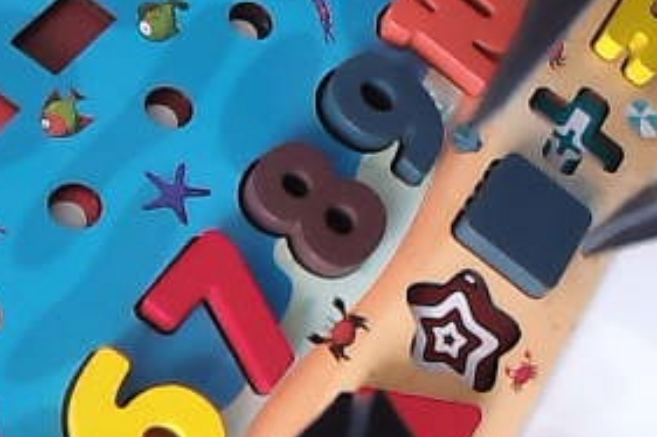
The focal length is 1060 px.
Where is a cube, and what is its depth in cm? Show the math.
Location: (524, 220)
Edge pixels: (474, 187), (570, 259)
Size in pixels = √((570 − 474)² + (259 − 187)²) = 120 px
Actual size ≈ 3.7 cm
Depth = focal length × actual size / size in pixels = 1060 × 3.7 / 120 = 32.7 cm
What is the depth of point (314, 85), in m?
0.32
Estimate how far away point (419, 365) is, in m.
0.30
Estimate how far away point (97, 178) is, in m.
0.29
